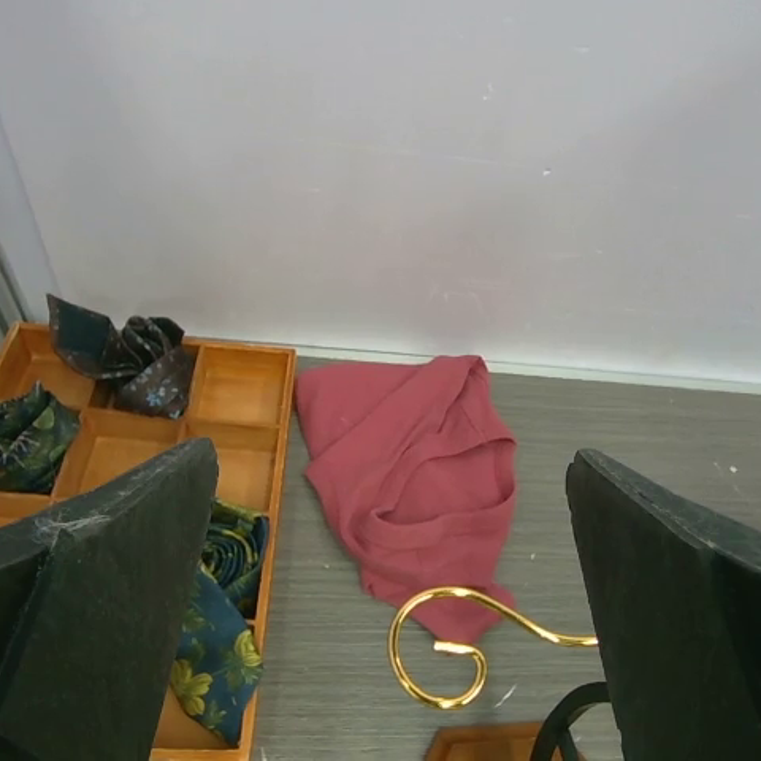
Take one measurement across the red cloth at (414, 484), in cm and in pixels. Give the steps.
Actual size ≈ 19.0 cm
Opposite edges: (314, 491), (516, 478)
Size in pixels = √((516 - 314)² + (491 - 478)²) = 202 px
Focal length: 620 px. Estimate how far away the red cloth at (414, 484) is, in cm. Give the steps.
Distance = focal length × actual size / size in pixels = 620 × 19.0 / 202 = 58.3 cm
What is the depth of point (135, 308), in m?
0.636
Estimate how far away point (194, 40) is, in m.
0.431
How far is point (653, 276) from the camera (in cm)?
62.0
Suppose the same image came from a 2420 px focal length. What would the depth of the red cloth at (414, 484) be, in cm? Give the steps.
Distance = focal length × actual size / size in pixels = 2420 × 19.0 / 202 = 227.6 cm
